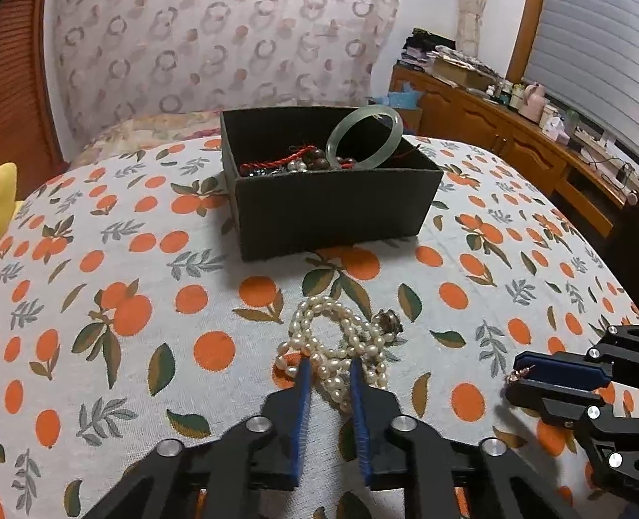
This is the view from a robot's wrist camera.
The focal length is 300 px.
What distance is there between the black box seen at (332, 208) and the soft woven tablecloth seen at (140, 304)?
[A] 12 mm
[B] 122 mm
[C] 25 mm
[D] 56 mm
B
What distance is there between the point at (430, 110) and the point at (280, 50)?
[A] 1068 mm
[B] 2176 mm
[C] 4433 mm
A
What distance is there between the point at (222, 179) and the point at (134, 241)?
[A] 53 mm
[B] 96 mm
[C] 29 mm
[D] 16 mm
B
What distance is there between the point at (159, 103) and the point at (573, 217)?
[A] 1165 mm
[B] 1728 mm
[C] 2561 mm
C
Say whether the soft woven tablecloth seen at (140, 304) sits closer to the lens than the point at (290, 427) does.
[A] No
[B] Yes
A
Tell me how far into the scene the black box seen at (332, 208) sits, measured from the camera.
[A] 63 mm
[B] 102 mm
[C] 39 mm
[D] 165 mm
D
